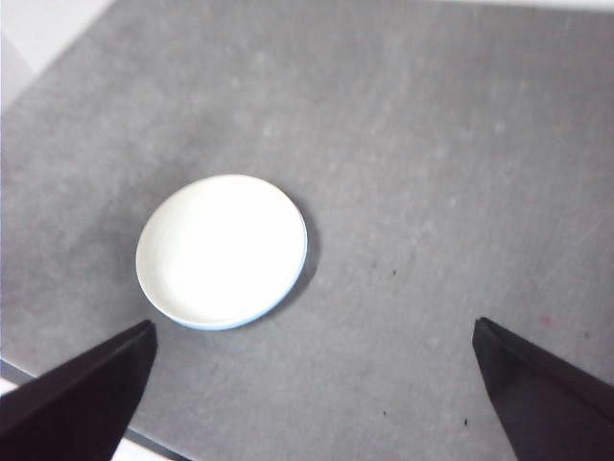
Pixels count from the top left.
Q1. Tell me how far it is between the surface at (592, 295) and the surface at (552, 279).
[A] 8.6 cm
[B] 18.8 cm
[C] 1.8 cm
[D] 3.9 cm
A1. D

Q2. Estimate the distance between the camera and the surface at (431, 80).
[A] 15.9 cm
[B] 32.2 cm
[C] 7.9 cm
[D] 65.1 cm
A2. D

Q3. Work out how far the surface at (552, 279) is from the camera's viewpoint.
[A] 46.0 cm
[B] 27.0 cm
A3. A

Q4. What distance separates the surface at (364, 34) from the camera?
[A] 73.6 cm
[B] 148.9 cm
A4. A

